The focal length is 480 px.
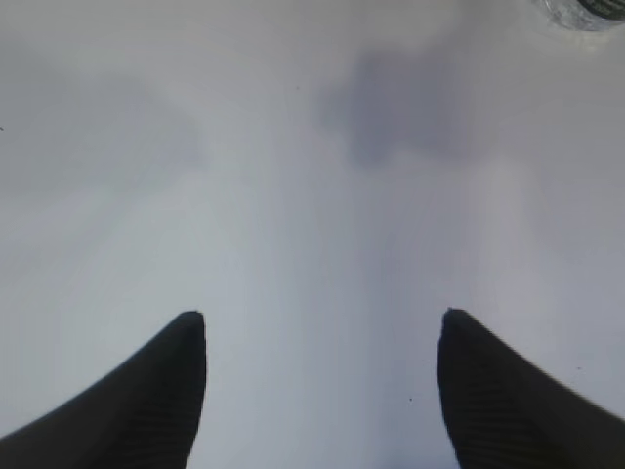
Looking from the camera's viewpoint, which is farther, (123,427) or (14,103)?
(14,103)

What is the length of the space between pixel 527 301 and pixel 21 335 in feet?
0.959

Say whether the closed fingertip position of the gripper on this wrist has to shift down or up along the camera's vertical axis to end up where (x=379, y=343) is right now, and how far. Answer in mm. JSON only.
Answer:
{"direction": "down", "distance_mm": 42}

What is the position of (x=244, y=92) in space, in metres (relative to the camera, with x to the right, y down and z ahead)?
(-0.038, -0.071, 0.270)

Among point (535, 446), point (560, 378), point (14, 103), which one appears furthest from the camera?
point (560, 378)

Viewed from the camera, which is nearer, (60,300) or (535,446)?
(535,446)

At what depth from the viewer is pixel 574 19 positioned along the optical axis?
0.881 ft

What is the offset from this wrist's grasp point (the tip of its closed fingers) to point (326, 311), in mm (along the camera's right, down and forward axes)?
(6, 23, 162)

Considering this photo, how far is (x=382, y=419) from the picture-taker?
11.37 inches

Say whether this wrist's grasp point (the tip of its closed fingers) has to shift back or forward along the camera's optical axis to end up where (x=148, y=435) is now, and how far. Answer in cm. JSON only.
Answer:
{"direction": "back", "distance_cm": 3.6}

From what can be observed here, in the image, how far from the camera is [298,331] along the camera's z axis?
28.2 centimetres

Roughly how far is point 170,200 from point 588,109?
24.9 cm

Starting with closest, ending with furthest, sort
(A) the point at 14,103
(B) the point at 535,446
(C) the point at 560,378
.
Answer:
(B) the point at 535,446
(A) the point at 14,103
(C) the point at 560,378

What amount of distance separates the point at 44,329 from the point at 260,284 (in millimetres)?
122

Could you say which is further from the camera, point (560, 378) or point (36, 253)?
point (560, 378)

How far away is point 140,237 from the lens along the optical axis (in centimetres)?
27.1

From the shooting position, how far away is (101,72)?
0.264m

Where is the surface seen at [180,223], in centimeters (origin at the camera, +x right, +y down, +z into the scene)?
(-7.5, 0.3, 27.3)

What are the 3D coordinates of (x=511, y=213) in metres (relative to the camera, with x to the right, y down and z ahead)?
(0.118, -0.003, 0.286)

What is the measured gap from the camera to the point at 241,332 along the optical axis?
0.916 feet

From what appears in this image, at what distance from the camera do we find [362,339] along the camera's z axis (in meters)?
0.285

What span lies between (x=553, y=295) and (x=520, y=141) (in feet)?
0.311

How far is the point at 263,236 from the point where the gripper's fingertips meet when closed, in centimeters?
16.0

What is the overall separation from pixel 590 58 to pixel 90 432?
0.314 m

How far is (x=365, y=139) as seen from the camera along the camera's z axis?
27.7cm

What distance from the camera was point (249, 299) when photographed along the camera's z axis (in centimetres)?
27.8

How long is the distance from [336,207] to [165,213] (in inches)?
3.82
